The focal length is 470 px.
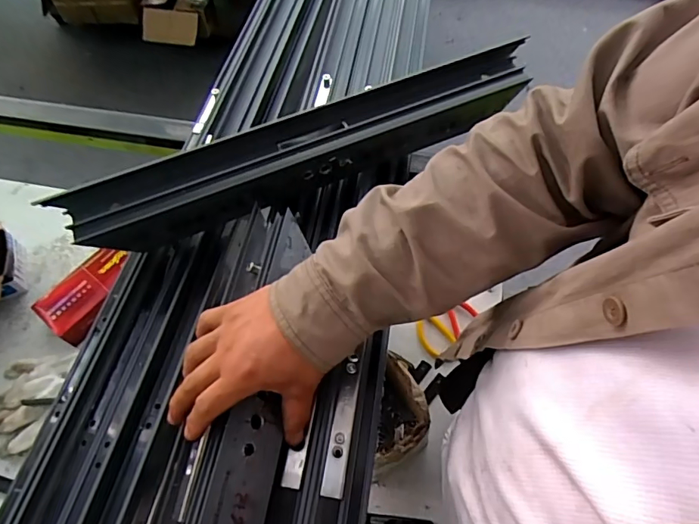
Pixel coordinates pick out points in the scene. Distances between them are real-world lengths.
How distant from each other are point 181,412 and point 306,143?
0.968ft

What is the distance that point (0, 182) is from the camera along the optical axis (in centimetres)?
88.9

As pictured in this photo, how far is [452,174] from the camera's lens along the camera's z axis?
33.0 centimetres

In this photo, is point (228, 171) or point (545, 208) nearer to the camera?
point (545, 208)

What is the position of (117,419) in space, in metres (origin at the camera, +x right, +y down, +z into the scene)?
(-0.224, 0.152, 0.449)

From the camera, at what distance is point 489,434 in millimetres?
312

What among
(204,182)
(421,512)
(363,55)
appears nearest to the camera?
(204,182)

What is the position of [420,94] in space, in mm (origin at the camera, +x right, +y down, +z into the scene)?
(81, -191, 530)

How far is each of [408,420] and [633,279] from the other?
1.787ft

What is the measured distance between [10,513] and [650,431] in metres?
0.499

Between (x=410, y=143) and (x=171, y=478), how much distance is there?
1.342 feet

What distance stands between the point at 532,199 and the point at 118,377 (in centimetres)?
42.1

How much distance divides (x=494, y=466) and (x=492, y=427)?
0.082 ft

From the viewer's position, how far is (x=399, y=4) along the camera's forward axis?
829 millimetres

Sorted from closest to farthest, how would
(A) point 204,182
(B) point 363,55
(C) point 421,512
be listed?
(A) point 204,182 → (C) point 421,512 → (B) point 363,55

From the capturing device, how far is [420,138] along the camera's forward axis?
21.01 inches

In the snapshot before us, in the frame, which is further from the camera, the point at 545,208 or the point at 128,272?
the point at 128,272

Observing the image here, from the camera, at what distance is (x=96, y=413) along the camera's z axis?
1.480 ft

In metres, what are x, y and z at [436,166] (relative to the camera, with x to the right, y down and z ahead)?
(0.064, -0.069, 0.340)

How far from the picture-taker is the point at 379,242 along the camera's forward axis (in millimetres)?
345

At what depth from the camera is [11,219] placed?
853mm

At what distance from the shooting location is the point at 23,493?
41.8cm

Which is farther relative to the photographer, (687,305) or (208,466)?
(208,466)
